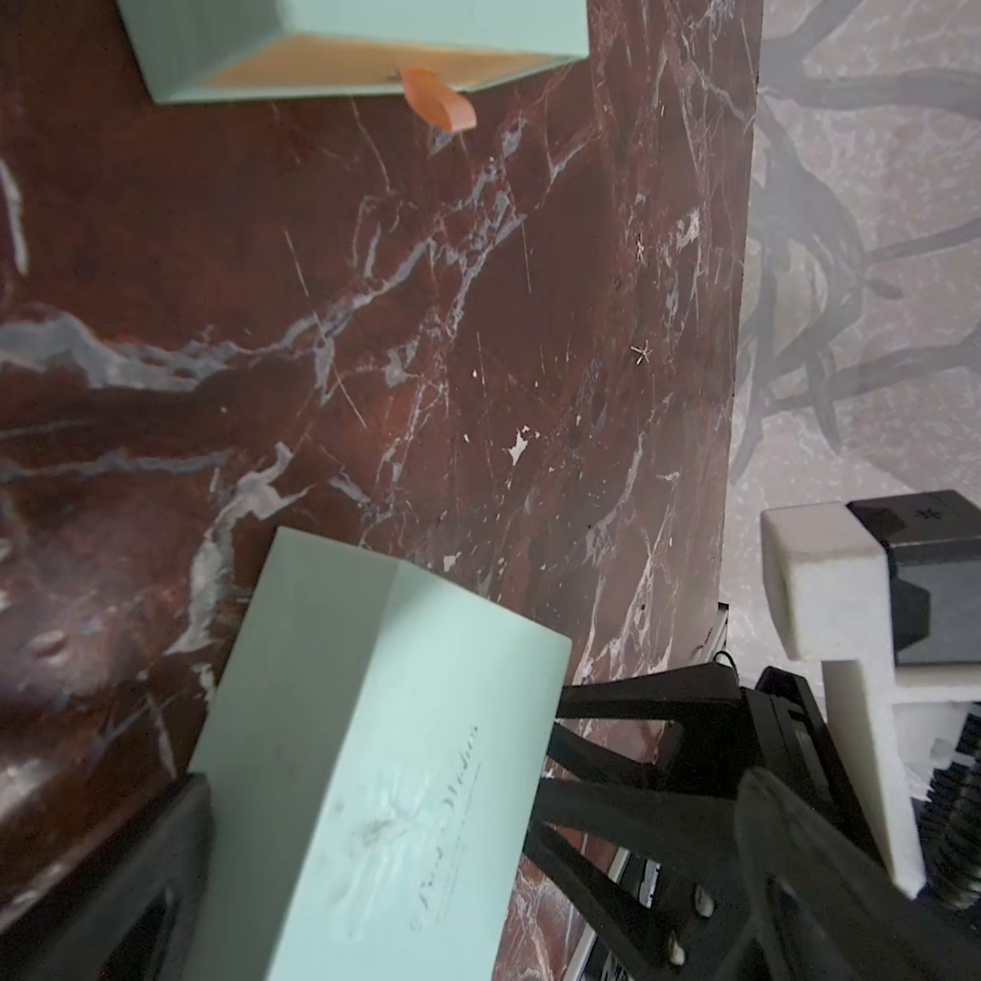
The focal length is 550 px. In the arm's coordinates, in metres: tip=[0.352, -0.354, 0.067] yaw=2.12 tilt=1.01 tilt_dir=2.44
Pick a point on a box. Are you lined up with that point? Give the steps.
Box: pixel (371, 763)
Spot straight below the gripper: (405, 767)
Offset right in the picture ≈ -0.007 m
Offset up in the picture ≈ 0.006 m
Picture right, in the arm's axes = (cos(yaw), sin(yaw)) = (cos(2.12), sin(2.12)) = (-0.522, 0.853)
Picture up, in the arm's axes = (-sin(yaw), cos(yaw)) = (-0.853, -0.522)
Move = offset right × picture right + offset up × picture up = -0.007 × (-0.522, 0.853) + 0.006 × (-0.853, -0.522) = (-0.001, -0.009) m
Target = tip + move = (0.352, -0.354) + (-0.001, -0.009) = (0.351, -0.363) m
Distance to move = √((-0.001)² + (-0.009)²) = 0.009 m
Lined up (within 0.02 m)? 0.009 < 0.02, so yes
